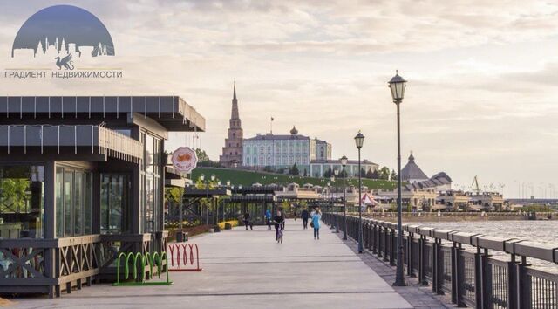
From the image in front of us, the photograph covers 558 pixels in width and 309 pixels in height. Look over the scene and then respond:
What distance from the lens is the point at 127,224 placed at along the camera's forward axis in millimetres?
23062

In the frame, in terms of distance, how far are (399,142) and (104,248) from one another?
777 centimetres

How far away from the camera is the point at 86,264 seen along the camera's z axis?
70.0 ft

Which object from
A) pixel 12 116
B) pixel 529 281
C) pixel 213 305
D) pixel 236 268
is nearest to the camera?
pixel 529 281

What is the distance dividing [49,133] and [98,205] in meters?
3.91

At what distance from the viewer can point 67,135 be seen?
18688 millimetres

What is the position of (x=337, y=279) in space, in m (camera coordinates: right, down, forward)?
(1.44, 3.07, 23.34)

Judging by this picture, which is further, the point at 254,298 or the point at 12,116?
the point at 12,116

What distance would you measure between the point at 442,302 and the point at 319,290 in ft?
12.2

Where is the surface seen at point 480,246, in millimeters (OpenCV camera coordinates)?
(3026, 1379, 14281)

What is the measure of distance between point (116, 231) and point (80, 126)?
4831mm

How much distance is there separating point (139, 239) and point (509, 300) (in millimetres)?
12205

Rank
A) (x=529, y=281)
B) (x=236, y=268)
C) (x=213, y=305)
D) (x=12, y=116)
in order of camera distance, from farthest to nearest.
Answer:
1. (x=236, y=268)
2. (x=12, y=116)
3. (x=213, y=305)
4. (x=529, y=281)

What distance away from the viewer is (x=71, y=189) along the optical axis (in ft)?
67.5

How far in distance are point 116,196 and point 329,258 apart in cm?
1158

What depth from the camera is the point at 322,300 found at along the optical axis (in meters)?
18.3

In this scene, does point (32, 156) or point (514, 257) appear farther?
point (32, 156)

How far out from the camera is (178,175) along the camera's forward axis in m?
29.7

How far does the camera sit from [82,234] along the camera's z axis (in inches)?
836

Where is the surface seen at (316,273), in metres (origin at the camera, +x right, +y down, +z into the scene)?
(1.01, 3.18, 25.47)

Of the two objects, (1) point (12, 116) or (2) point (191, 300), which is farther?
(1) point (12, 116)

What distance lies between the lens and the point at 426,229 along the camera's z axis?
20484mm

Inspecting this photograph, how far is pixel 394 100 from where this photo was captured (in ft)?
78.8
